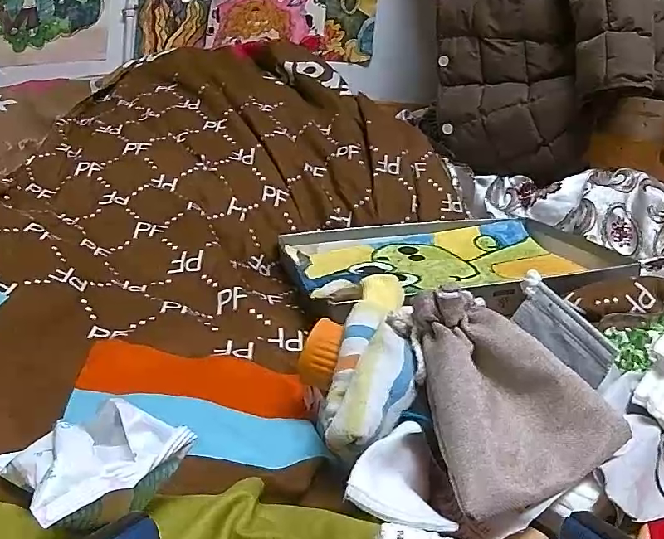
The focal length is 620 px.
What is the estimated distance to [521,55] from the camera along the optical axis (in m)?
0.996

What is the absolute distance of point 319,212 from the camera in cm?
78.6

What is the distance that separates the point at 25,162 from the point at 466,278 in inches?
20.96

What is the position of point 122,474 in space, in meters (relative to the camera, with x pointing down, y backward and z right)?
(0.076, -0.220, -0.081)

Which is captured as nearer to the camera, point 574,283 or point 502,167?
point 574,283

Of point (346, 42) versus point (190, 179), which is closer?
point (190, 179)

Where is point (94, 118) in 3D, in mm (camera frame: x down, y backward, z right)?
(-222, -820, -333)

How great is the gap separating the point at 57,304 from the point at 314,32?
40.06 inches

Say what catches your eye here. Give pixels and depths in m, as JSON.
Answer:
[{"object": "brown patterned quilt", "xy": [187, 186], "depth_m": 0.721}, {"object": "grey-brown drawstring pouch", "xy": [506, 415], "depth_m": 0.322}, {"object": "grey face mask", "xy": [564, 332], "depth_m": 0.370}, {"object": "striped sock", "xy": [369, 377], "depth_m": 0.325}, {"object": "crumpled white paper", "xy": [95, 460], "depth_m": 0.223}, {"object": "frog drawing", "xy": [452, 257], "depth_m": 0.751}]

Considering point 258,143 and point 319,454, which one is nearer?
point 319,454

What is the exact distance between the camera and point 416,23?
134.1 centimetres

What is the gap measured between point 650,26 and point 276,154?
592 mm

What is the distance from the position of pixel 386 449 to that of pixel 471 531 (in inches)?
2.38

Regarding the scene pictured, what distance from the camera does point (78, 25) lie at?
45.24 inches

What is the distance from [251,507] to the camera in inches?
10.22

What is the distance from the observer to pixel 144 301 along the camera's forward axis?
503 mm

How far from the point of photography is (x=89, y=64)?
1.178 m

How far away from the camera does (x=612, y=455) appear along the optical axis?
298 mm
